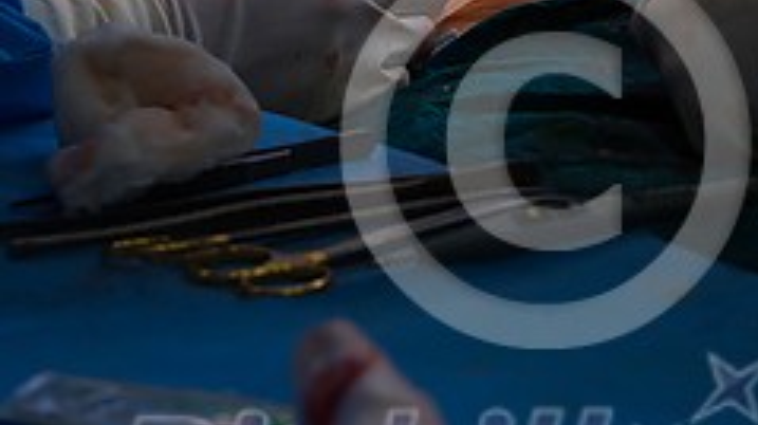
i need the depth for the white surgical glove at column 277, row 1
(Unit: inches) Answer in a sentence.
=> In this image, the depth of the white surgical glove at column 277, row 1 is roughly 58.4 in.
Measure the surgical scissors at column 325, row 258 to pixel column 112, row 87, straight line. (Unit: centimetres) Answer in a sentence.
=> Pixel column 112, row 87 lies at a distance from the surgical scissors at column 325, row 258 of about 14.8 cm.
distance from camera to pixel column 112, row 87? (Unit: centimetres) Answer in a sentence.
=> Looking through the camera, pixel column 112, row 87 is about 135.7 cm away.
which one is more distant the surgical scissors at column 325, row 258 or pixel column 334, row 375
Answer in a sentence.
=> Of the surgical scissors at column 325, row 258 and pixel column 334, row 375, the one with the larger depth is the surgical scissors at column 325, row 258.
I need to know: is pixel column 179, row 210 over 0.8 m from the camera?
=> Yes
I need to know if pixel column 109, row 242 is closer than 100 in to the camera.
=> Yes
